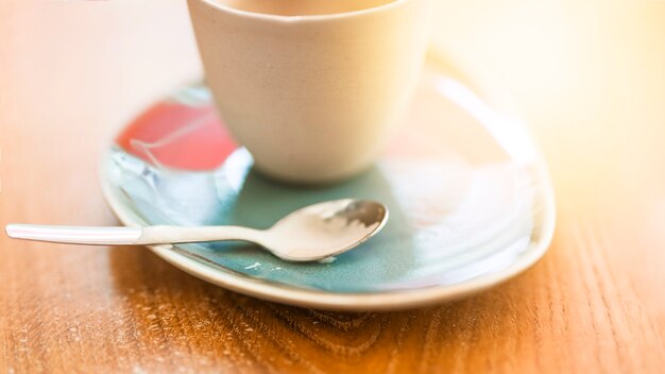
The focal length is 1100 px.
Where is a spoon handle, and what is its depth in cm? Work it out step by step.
Location: (131, 235)
Edges: (7, 233), (260, 235)
Size in the image = √((260 − 7)² + (235 − 233)²) = 253 px
Actual size ≈ 8.2 cm
Distance = focal length × actual size / size in the image = 1100 × 8.2 / 253 = 35.7 cm
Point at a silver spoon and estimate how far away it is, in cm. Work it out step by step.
Location: (279, 240)
Edges: (12, 237), (381, 227)
Size in the image = √((381 − 12)² + (237 − 227)²) = 369 px
Actual size ≈ 12.3 cm
Distance = focal length × actual size / size in the image = 1100 × 12.3 / 369 = 36.7 cm
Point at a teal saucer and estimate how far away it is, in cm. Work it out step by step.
Location: (420, 181)
Edges: (104, 190), (553, 209)
Size in the image = √((553 − 104)² + (209 − 190)²) = 449 px
Actual size ≈ 16.2 cm
Distance = focal length × actual size / size in the image = 1100 × 16.2 / 449 = 39.7 cm
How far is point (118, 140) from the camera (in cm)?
42.1
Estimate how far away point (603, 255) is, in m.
0.376
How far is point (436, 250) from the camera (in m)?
0.364
